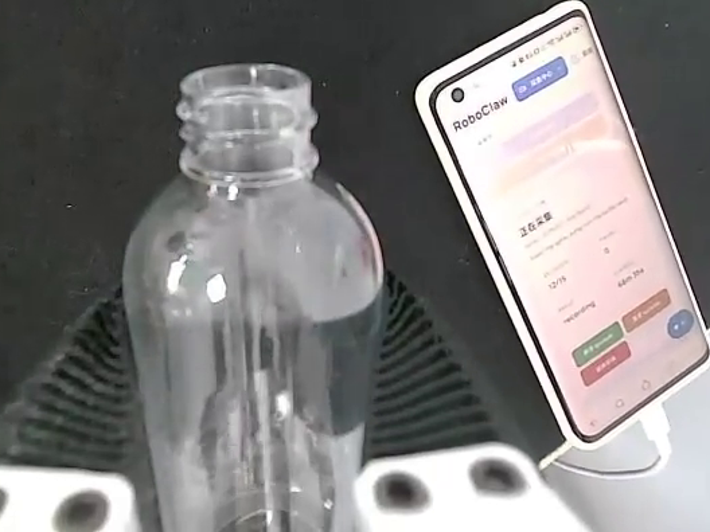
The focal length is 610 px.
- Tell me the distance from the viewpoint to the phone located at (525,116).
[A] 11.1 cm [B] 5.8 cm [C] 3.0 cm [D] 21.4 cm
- [D]
